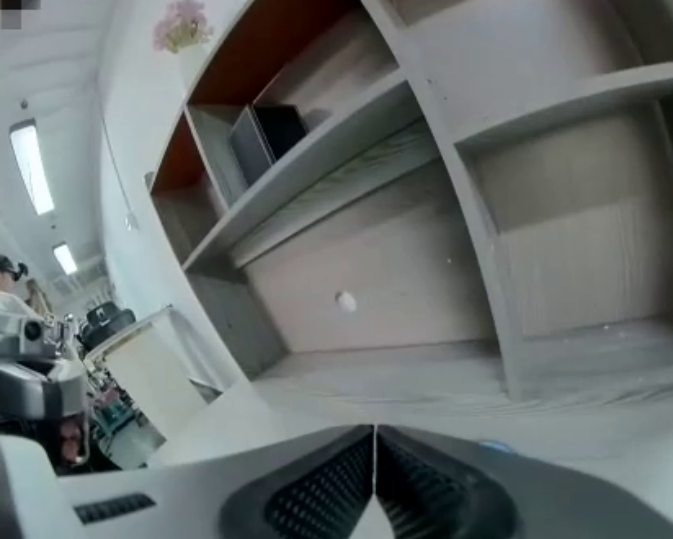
**Question:** Depth to point [311, 400], please.
**Answer:** Close to 0.396 metres.

**Question:** Distance of point [369, 360] from the lens?
**Answer:** Close to 0.441 metres.

**Question:** is point [257, 249] more distant from the lens than point [222, 443]
**Answer:** yes

**Question:** Depth reading at point [526, 448]?
**Answer:** Point [526, 448] sits about 0.146 metres away.

**Question:** How far apart are point [311, 400] and point [247, 441] in real space, point to point?
**Answer:** approx 0.131 metres

**Question:** Find the distance between point [247, 441] and the camera.
**Answer:** That's 0.350 metres.

**Question:** Check whether the distance from the camera to point [538, 366] is below 0.13 metres.
**Answer:** no

